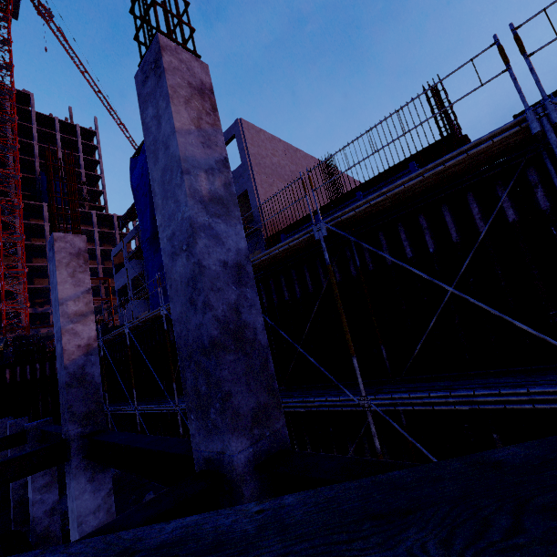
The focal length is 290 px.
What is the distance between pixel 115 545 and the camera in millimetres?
1567

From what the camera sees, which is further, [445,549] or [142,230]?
[142,230]

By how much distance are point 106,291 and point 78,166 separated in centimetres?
3236

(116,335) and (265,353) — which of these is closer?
(265,353)

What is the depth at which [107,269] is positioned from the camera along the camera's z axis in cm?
6037

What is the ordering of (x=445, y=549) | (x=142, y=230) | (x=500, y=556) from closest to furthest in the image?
(x=500, y=556) < (x=445, y=549) < (x=142, y=230)

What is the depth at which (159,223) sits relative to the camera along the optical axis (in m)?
2.97

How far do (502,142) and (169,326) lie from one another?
47.1 ft

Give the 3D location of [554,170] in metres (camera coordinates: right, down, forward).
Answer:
(5.06, -1.98, 5.42)

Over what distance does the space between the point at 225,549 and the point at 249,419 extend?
103 cm

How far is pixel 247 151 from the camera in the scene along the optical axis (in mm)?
18478

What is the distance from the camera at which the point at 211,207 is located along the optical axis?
2776 mm

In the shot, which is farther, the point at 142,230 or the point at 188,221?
the point at 142,230

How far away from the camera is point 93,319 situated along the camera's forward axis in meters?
6.19

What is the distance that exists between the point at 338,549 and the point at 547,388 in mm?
4689

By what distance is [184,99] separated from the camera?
117 inches

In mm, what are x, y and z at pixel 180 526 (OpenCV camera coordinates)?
(-550, 1393, 1609)

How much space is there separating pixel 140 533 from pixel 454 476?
175cm

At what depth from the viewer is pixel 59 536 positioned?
827 centimetres

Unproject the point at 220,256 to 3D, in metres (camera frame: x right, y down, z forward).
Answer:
(-0.54, -0.20, 2.67)

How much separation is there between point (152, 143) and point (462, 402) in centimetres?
740

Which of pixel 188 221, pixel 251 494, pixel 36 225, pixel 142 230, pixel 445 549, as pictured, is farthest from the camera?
pixel 36 225

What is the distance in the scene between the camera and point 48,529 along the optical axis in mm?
8165
